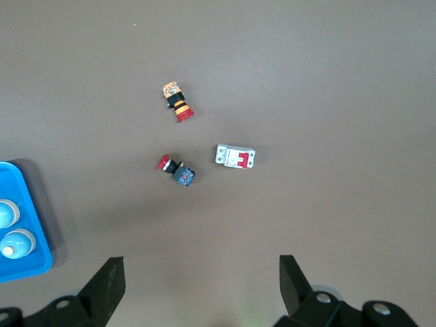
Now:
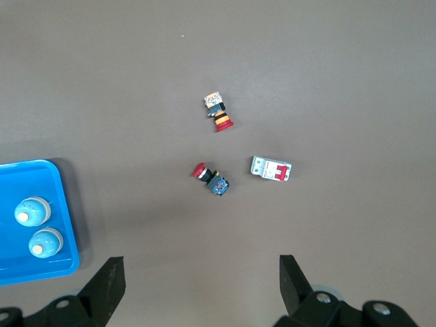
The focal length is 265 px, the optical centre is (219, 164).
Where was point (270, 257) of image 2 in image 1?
[243, 243]
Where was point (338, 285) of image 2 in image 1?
[312, 266]
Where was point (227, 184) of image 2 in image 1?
[192, 175]
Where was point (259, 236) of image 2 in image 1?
[230, 224]
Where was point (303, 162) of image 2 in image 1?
[269, 147]
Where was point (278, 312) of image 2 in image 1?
[255, 296]
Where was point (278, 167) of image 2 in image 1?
[240, 155]
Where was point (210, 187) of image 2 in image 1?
[175, 178]
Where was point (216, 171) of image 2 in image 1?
[181, 162]
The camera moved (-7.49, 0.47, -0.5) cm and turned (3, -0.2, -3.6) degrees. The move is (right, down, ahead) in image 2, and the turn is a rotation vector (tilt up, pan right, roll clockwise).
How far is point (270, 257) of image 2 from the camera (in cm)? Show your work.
Match in image 1: (243, 243)
Lens distortion: small
Corrected for the turn = (243, 243) rotated by (-3, 0.2, 3.6) degrees = (239, 260)
Shift in x = 239 − 270 = -31 px
Pixels from centre = 239 − 219 = 20 px
Depth = (focal length × move right − pixels from centre × move ahead) ÷ shift = (265 × (-7.49) − 20 × (-0.5)) ÷ (-31) = (-1984.85 − (-10)) ÷ (-31) = -1974.85 ÷ (-31) = 63.7 cm
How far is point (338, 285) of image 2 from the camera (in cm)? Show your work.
Match in image 1: (312, 266)
Lens distortion: small
Corrected for the turn = (312, 266) rotated by (-3, 0.2, 3.6) degrees = (308, 288)
Shift in x = 308 − 338 = -30 px
Pixels from centre = 308 − 219 = 89 px
Depth = (focal length × move right − pixels from centre × move ahead) ÷ shift = (265 × (-7.49) − 89 × (-0.5)) ÷ (-30) = (-1984.85 − (-44.5)) ÷ (-30) = -1940.35 ÷ (-30) = 64.7 cm
